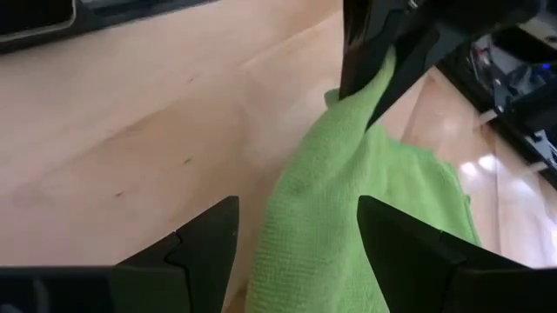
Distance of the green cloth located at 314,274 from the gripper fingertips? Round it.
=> approximately 4 cm
